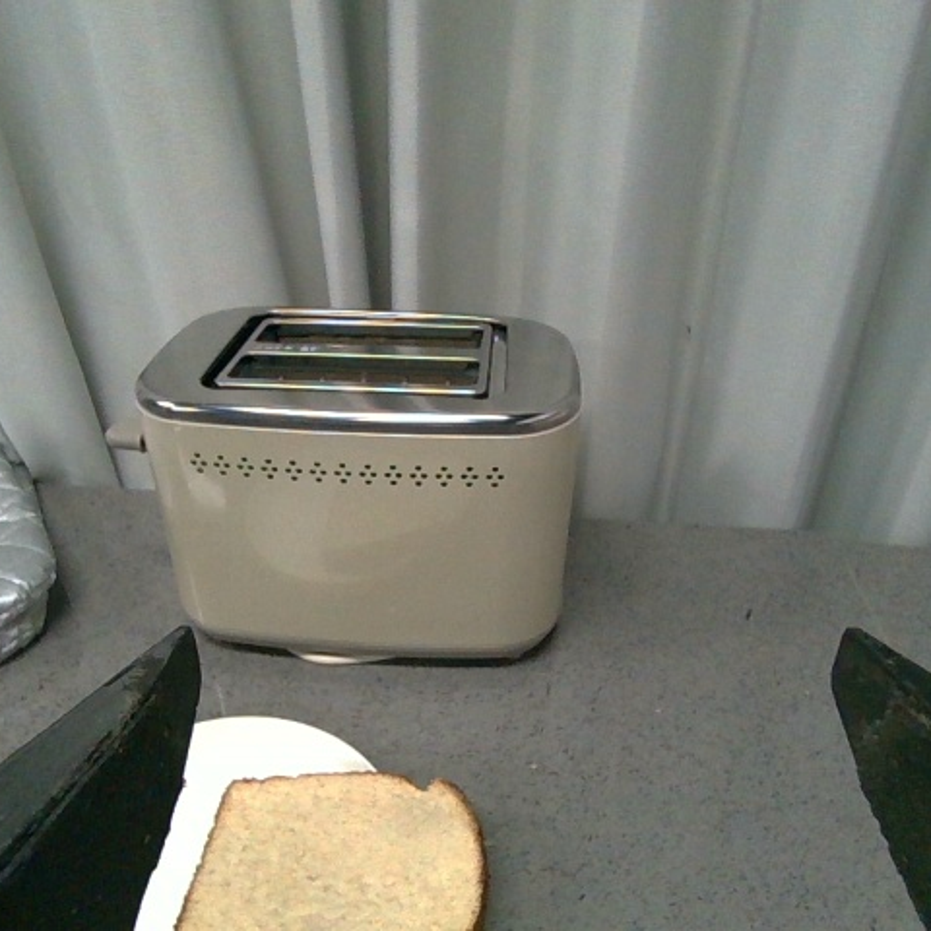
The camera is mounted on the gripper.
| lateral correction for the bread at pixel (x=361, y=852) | Left |
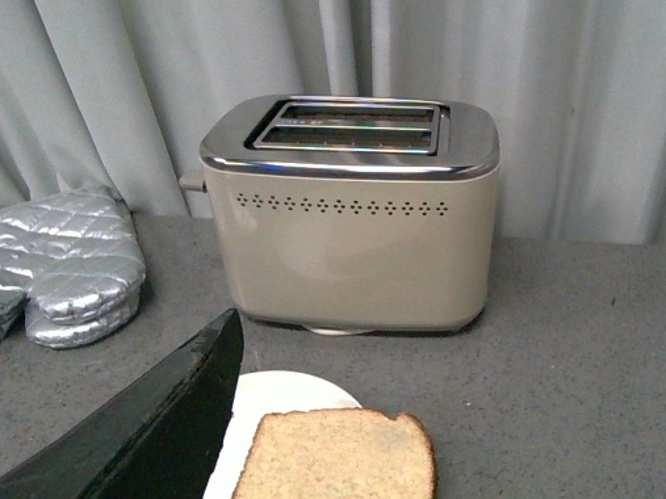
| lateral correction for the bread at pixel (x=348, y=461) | Left |
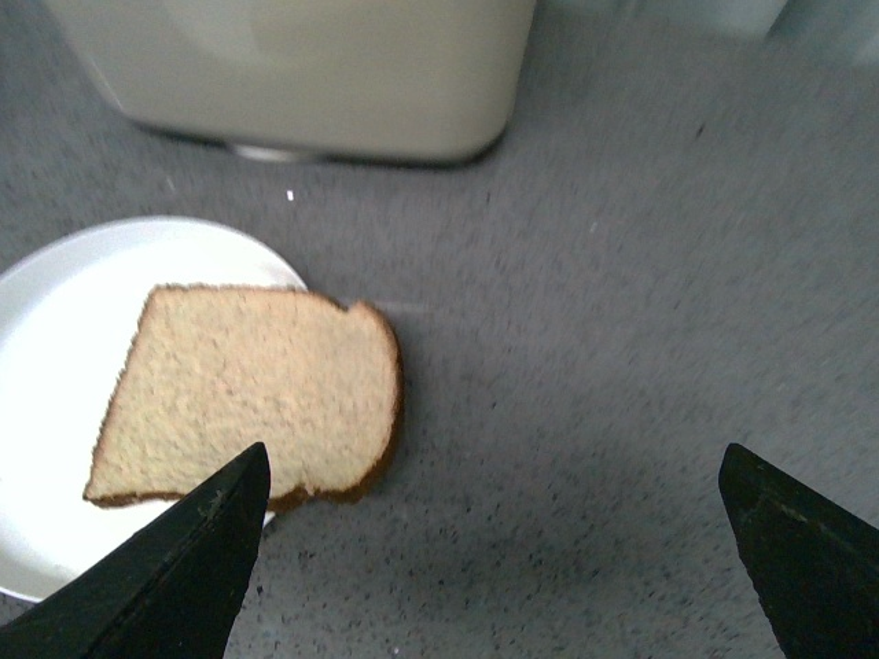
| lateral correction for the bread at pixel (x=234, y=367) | Left |
